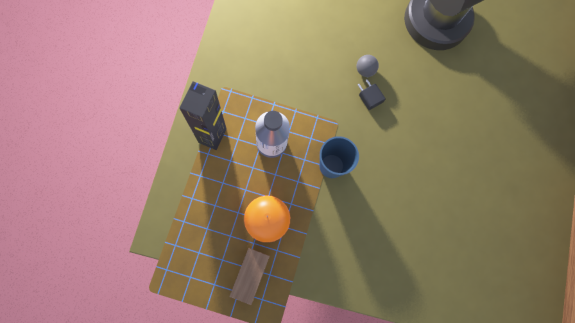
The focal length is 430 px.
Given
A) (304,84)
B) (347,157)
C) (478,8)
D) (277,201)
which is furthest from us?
(478,8)

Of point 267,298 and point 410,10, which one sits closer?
point 267,298

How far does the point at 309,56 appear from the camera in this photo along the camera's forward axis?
86.1 cm

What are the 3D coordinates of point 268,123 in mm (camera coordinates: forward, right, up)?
(679, -30, 60)

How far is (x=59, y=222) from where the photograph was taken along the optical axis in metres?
1.556

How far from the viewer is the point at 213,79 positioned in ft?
2.754

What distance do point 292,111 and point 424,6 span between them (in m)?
0.337

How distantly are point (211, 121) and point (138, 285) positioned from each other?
1061 millimetres

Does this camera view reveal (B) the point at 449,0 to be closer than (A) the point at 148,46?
Yes

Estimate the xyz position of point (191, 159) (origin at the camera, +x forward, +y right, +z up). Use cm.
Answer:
(80.1, -17.9, 0.4)

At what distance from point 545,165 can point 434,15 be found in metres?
0.362

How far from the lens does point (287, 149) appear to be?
32.07 inches

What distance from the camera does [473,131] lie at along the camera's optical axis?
844mm

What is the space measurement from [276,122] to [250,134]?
0.483ft

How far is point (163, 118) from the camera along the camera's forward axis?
5.463 feet

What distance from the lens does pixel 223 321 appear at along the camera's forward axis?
4.952ft

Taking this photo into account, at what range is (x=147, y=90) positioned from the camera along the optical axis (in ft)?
5.537
